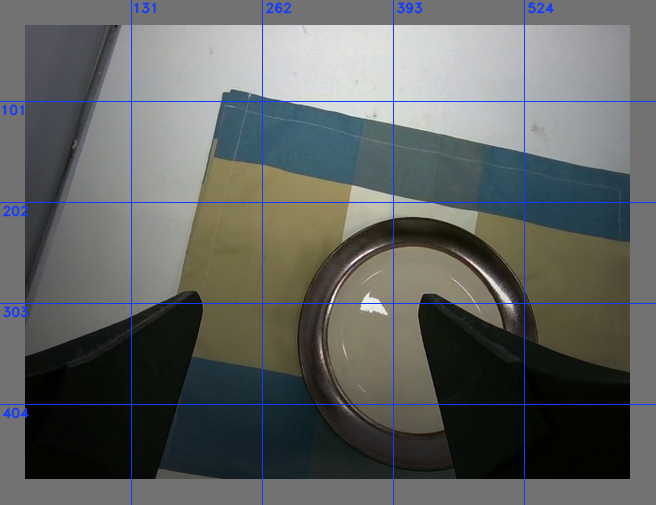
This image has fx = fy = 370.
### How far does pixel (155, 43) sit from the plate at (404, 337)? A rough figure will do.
40 centimeters

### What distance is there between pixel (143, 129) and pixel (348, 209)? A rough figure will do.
22 centimeters

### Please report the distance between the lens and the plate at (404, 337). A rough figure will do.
35 centimeters

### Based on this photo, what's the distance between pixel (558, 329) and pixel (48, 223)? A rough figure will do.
53 centimeters

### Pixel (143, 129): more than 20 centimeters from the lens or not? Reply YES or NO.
YES

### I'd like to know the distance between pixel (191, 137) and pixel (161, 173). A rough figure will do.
5 centimeters

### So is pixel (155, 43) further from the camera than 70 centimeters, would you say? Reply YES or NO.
NO

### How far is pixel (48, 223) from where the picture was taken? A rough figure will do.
37 centimeters

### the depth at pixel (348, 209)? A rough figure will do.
37 centimeters

